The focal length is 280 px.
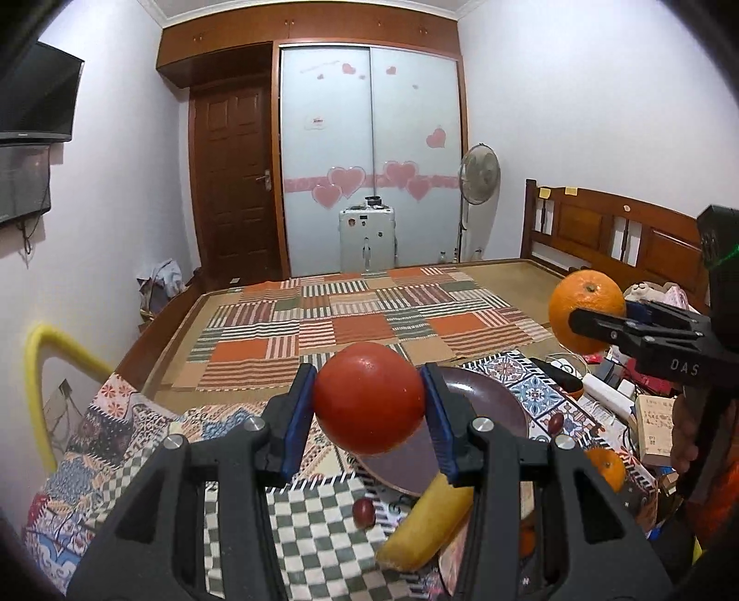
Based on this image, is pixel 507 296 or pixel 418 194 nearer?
pixel 507 296

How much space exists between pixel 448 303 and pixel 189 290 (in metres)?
1.094

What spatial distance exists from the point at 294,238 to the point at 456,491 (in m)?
2.106

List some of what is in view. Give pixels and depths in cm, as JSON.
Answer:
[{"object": "purple plate", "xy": [499, 407], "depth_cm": 29.1}]

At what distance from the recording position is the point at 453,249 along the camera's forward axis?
2.370m

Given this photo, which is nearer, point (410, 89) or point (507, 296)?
point (507, 296)

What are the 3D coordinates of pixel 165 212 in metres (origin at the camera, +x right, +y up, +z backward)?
(-1.722, 0.726, -1.853)

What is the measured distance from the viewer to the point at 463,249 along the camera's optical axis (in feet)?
7.378

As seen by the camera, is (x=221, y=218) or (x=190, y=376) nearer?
(x=190, y=376)

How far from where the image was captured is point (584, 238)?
113.8cm

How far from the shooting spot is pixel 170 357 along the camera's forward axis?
735mm

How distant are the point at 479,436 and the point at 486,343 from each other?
0.785m

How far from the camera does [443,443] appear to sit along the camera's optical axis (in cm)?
7.9

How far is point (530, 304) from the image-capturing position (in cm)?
101.8

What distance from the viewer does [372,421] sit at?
0.092 m

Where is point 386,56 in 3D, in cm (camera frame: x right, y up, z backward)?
(12.7, 193.2, -164.7)

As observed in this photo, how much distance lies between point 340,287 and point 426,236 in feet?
4.227

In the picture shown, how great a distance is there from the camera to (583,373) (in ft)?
1.943
